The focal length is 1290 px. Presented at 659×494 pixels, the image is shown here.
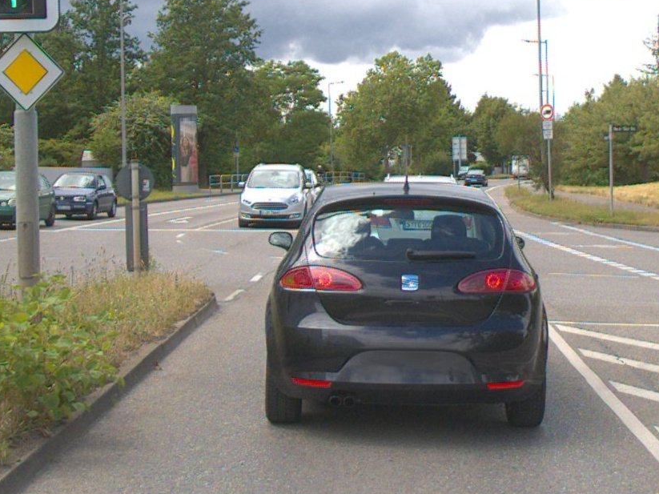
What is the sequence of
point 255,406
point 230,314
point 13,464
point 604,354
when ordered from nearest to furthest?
point 13,464, point 255,406, point 604,354, point 230,314

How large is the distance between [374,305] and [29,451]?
6.43 ft

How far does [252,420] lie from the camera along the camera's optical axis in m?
8.15

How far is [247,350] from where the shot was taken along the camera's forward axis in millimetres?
11310

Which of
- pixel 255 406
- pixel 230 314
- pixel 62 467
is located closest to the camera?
pixel 62 467

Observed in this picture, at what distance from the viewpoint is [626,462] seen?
7.07m

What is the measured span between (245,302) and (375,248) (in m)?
7.92

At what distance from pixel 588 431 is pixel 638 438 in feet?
1.24

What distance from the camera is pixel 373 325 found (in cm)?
720

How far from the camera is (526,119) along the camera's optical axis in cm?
5026

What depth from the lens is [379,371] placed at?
7.27m

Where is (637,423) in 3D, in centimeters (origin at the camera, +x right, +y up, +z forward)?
(195, -106, 817)

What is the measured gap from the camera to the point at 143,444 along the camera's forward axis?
7432mm

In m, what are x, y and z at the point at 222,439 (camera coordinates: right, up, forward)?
(-0.62, -1.05, 7.53)

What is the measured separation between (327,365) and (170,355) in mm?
3823

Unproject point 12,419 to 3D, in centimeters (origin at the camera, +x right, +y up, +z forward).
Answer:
(-164, -84, 682)

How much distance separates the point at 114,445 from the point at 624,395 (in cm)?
373

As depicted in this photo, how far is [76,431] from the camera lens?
7433 millimetres

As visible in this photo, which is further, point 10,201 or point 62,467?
point 10,201

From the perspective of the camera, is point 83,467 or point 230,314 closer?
point 83,467

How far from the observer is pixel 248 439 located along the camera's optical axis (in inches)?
298

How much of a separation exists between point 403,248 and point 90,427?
82.7 inches

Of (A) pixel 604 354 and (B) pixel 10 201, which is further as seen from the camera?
(B) pixel 10 201
